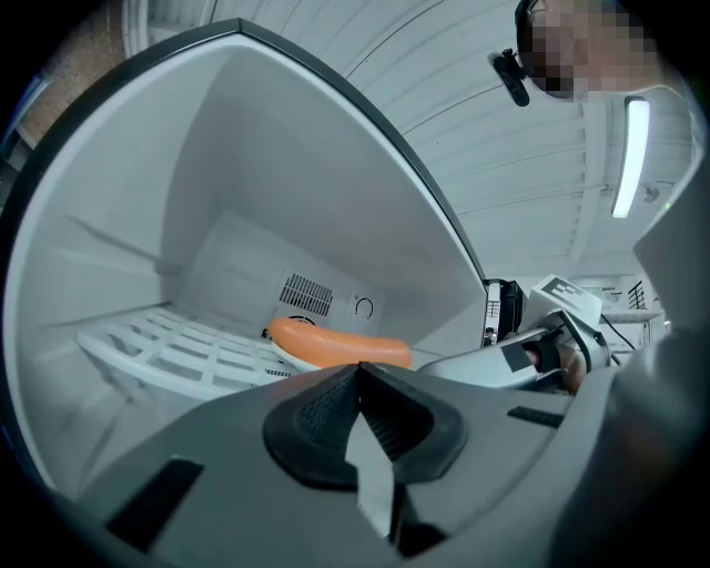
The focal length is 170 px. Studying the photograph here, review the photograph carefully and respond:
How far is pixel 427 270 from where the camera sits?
0.205 m

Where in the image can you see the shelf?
[166, 344]

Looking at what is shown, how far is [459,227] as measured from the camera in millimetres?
153

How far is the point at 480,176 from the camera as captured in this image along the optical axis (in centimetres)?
139.8

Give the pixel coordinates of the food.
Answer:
(340,344)

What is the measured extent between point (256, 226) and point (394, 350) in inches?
9.68

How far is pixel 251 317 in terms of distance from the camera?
209mm

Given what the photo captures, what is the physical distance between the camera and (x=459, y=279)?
0.669 feet

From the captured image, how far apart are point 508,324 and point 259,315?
1.194 feet

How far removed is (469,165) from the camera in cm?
134.2

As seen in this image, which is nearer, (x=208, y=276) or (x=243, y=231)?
(x=208, y=276)

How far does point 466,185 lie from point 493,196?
14.74 inches

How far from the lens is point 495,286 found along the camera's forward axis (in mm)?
225

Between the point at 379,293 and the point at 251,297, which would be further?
the point at 379,293

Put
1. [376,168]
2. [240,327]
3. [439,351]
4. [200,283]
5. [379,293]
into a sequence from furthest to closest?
[379,293], [439,351], [240,327], [200,283], [376,168]

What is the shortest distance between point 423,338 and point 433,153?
193.2cm

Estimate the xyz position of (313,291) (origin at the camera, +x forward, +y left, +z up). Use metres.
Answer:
(0.271, 0.072, -0.012)

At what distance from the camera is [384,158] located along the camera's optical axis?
9.1 cm

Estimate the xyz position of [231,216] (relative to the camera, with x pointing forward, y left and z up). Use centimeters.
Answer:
(18.5, 16.8, 9.0)
